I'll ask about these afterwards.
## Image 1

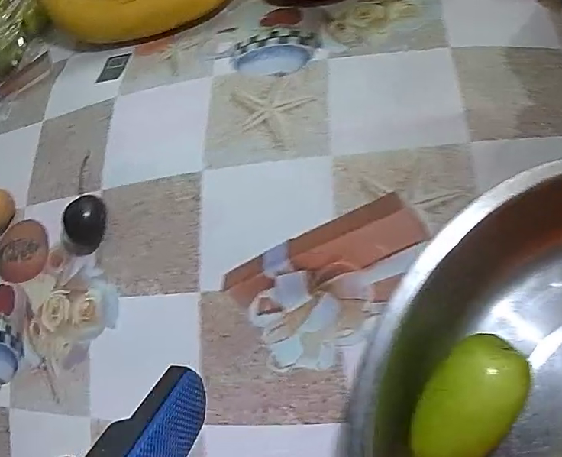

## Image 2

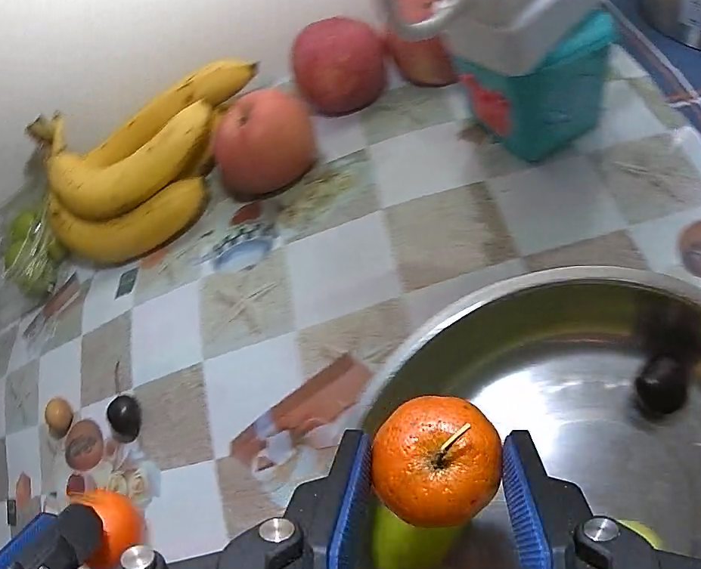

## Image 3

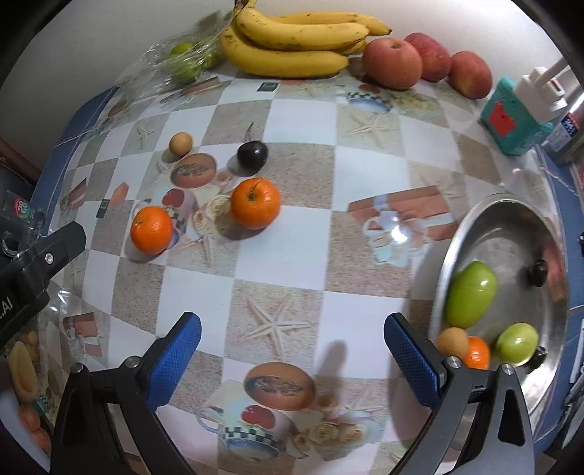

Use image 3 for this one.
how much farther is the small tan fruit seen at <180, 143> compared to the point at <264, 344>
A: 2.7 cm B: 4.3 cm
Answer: A: 2.7 cm
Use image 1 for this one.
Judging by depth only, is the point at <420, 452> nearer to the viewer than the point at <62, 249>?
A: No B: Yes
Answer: B: Yes
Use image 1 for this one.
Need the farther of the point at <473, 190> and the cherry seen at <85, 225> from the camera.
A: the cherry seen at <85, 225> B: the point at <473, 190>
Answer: A: the cherry seen at <85, 225>
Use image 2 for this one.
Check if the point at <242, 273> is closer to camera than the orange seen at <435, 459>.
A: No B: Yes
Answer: A: No
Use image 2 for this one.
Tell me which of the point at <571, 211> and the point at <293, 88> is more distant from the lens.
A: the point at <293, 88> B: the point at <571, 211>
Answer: A: the point at <293, 88>
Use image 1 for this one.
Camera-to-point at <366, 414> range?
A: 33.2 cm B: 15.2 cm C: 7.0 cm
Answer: B: 15.2 cm
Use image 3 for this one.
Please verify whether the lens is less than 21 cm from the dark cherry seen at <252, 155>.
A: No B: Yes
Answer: B: Yes
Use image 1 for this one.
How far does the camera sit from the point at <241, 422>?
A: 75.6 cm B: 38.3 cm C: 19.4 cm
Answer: C: 19.4 cm
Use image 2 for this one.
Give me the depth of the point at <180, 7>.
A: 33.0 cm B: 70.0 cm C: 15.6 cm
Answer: A: 33.0 cm
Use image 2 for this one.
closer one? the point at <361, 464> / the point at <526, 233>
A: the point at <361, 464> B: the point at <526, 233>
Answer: A: the point at <361, 464>
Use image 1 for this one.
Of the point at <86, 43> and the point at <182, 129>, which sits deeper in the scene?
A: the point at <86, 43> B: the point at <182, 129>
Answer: A: the point at <86, 43>
